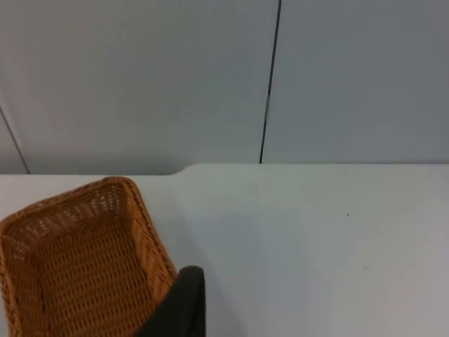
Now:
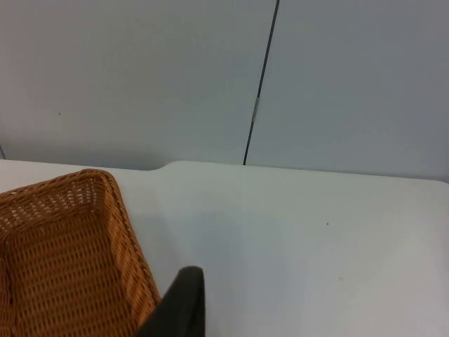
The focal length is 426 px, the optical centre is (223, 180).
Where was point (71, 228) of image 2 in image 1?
[96, 235]
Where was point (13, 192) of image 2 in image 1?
[40, 203]
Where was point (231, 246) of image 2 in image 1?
[253, 243]
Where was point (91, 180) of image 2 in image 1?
[113, 188]
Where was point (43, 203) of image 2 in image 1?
[68, 213]
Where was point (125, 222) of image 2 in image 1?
[148, 225]
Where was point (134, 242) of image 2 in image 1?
[158, 243]
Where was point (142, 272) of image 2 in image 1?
[167, 271]
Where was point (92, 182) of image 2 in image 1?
[114, 189]
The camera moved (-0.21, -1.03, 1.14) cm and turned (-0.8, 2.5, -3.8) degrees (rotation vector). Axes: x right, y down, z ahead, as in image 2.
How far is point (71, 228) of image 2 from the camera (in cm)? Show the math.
In image 1: (96, 235)
Lens distortion: small
Without the rotation = (96, 235) rotated by (0.8, -2.5, 3.8) degrees = (72, 220)
Disparity in y = 220 - 228 = -8 px, too small to triangulate
Depth by eye ≈ 59.6 cm
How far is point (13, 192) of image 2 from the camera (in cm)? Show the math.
In image 1: (40, 203)
Lens distortion: small
Without the rotation = (40, 203) rotated by (0.8, -2.5, 3.8) degrees = (17, 184)
Disparity in y = 184 - 192 = -8 px, too small to triangulate
Depth by eye ≈ 56.4 cm
